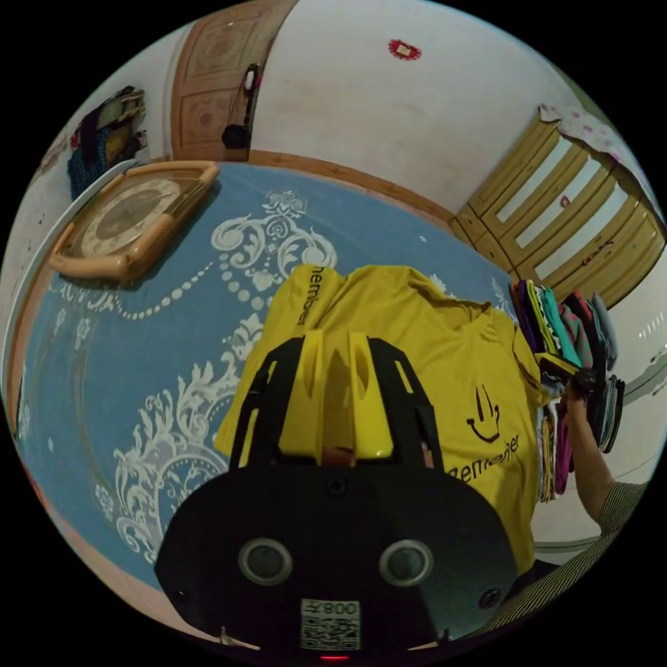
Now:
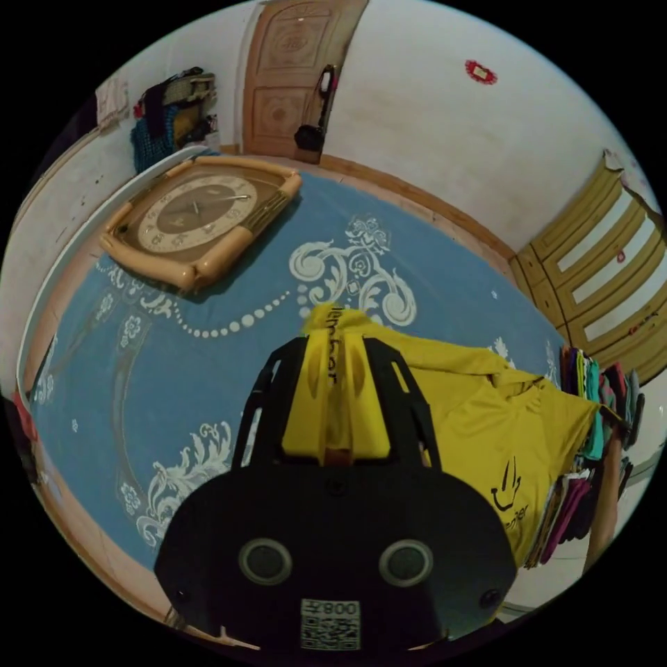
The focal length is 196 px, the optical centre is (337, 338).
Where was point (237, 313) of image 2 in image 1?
[168, 290]
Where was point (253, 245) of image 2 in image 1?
[177, 230]
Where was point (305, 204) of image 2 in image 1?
[224, 190]
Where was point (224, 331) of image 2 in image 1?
[157, 308]
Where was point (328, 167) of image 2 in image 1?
[257, 161]
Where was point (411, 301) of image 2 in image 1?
[331, 251]
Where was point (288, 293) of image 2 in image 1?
[211, 263]
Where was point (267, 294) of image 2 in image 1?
[193, 268]
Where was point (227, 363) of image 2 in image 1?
[162, 335]
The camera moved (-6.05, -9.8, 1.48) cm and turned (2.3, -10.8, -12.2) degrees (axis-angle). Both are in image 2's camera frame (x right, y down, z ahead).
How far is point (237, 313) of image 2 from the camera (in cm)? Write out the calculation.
In image 1: (168, 290)
Lens distortion: too large to triangulate
Estimated depth ≈ 34.1 cm
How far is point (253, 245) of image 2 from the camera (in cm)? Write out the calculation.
In image 1: (177, 230)
Lens distortion: too large to triangulate
Estimated depth ≈ 40.1 cm
